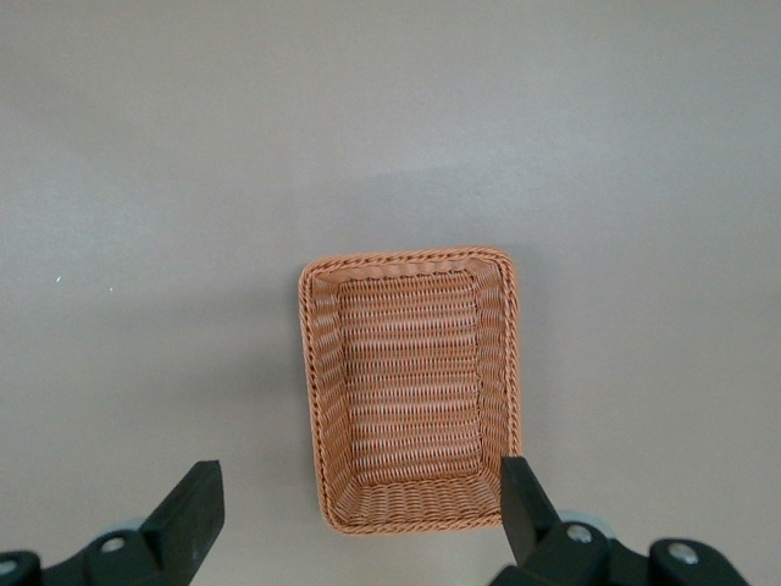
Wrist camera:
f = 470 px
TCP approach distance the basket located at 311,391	38.0 centimeters
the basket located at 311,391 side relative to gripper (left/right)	left
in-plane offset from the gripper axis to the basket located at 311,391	left by 8.1 centimeters, then down by 9.7 centimeters
